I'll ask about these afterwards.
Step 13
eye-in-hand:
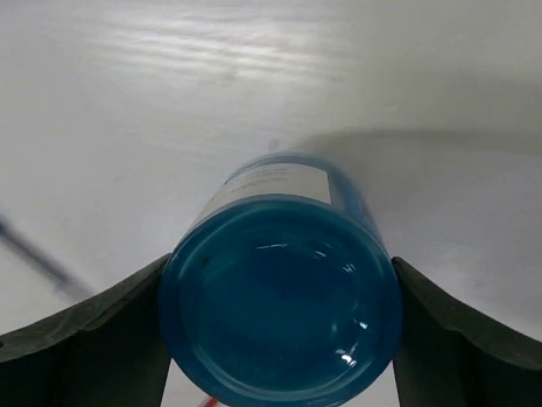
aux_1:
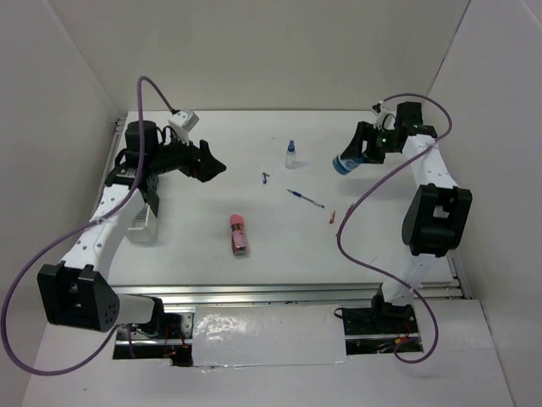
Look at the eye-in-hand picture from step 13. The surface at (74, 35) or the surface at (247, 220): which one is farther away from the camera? surface at (74, 35)
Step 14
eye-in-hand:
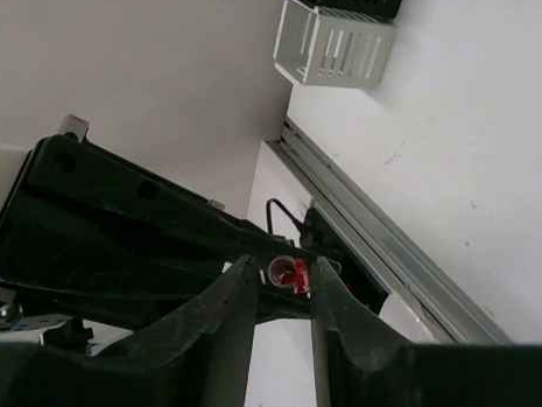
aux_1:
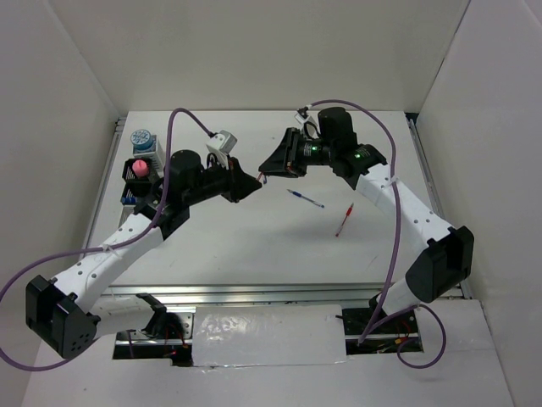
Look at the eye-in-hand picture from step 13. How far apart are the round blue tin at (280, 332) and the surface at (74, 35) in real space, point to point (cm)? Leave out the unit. 18.0
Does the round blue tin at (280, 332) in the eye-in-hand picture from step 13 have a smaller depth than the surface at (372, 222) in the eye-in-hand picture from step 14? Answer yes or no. yes
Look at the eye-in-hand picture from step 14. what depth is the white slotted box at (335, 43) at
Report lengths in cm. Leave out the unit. 49.0
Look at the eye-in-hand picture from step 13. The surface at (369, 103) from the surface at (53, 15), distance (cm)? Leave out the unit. 15.4
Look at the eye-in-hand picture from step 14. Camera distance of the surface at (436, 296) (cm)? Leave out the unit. 48.6
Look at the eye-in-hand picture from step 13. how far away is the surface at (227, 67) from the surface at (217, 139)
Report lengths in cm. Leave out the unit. 3.3
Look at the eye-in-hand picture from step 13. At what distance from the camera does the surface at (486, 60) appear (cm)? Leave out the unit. 16.7
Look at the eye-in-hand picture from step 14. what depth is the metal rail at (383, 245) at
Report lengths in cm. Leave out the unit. 56.0
